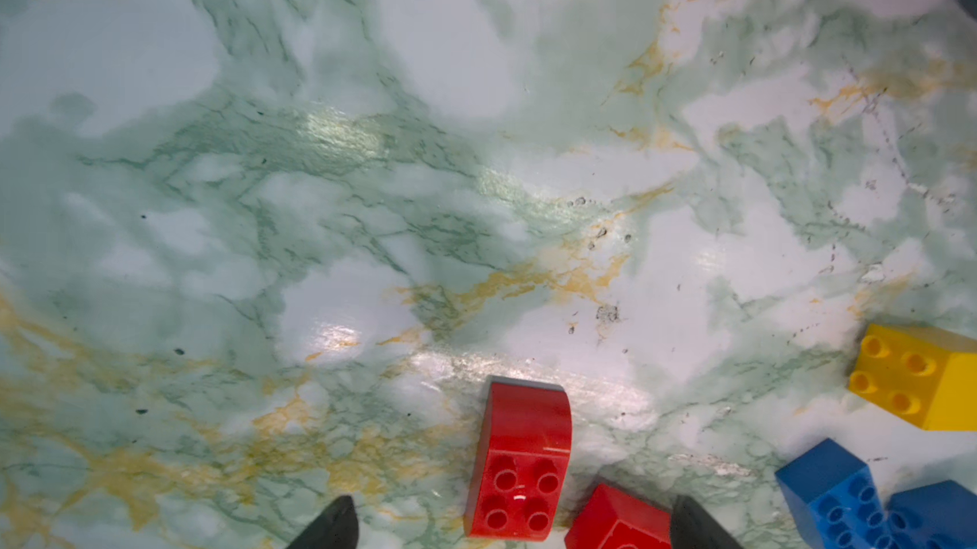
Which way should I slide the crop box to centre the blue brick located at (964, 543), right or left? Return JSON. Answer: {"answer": "right"}
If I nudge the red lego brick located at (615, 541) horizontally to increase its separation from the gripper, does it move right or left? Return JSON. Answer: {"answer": "right"}
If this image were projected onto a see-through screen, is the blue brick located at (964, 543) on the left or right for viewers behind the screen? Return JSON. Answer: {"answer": "left"}
